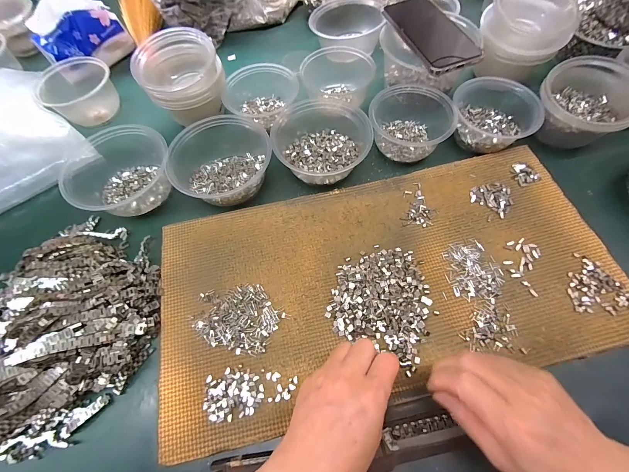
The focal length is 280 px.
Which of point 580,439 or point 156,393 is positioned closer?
point 580,439

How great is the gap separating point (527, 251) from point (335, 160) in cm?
26.6

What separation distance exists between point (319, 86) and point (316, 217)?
0.269 metres

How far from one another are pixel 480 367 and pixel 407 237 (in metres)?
0.170

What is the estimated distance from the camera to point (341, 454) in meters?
0.203

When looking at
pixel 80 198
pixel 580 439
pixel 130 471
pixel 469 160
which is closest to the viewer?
pixel 580 439

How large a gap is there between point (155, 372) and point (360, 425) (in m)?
0.232

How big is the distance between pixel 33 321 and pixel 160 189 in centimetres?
21.2

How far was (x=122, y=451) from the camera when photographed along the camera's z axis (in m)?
0.280

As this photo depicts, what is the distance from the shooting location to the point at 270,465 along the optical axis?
21.7 cm

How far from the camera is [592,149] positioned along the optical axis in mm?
397

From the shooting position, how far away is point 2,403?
27.7 centimetres

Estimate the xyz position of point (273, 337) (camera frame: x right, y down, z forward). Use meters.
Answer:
(-0.045, 0.111, 0.312)

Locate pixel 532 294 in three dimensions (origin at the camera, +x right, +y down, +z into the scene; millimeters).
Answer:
(245, 65, 318)

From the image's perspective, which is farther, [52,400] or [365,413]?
[52,400]

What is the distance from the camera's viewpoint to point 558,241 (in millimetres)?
344

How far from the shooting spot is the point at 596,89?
40.2cm

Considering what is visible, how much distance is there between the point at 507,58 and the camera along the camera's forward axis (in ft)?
1.391

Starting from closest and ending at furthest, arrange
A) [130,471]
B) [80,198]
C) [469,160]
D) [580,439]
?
[580,439] < [130,471] < [80,198] < [469,160]

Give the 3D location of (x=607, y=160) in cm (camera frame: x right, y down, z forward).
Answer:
(40.4, -10.4, 39.0)

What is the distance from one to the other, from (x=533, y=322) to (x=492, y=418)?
0.155 m

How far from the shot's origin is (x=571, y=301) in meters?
0.311

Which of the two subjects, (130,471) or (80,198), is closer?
(130,471)
